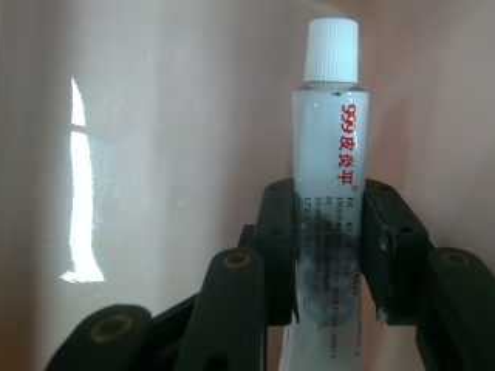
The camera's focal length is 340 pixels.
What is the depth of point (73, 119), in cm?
13.5
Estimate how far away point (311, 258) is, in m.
0.096
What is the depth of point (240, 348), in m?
0.050
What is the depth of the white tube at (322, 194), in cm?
10.0
